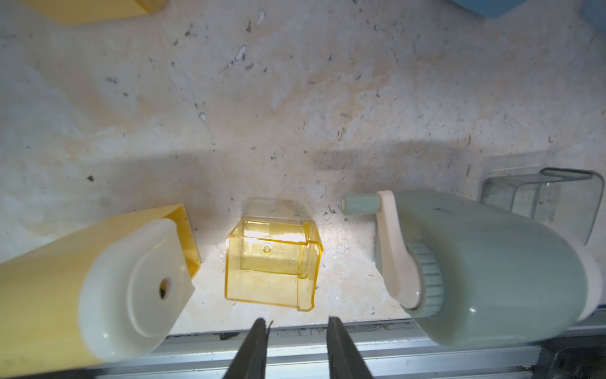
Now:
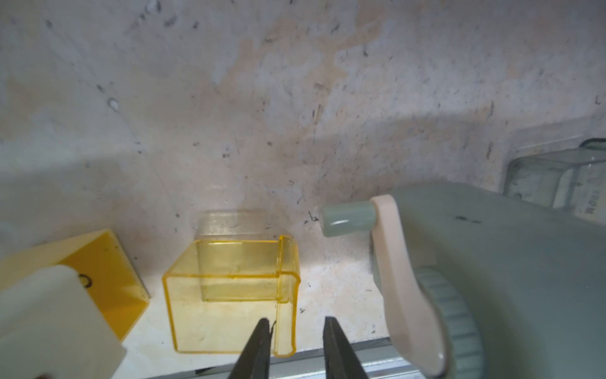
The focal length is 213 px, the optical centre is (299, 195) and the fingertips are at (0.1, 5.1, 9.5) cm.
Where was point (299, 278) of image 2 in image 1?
[322, 248]
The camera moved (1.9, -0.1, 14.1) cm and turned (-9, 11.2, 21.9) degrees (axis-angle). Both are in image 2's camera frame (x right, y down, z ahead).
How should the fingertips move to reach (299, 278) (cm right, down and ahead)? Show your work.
In image 1: (322, 248)
Lens distortion: small, but non-square pixels can throw off triangulation
Estimated depth ~ 12.0 cm
Right of the camera ~ 0.0 cm
Down from the camera ~ 4.3 cm
From the fingertips = (right, down, depth) - fingertips = (0.0, 4.3, 12.0) - (0.1, 5.1, 9.5) = (-0.1, -0.8, 2.5) cm
Between the fingers? no
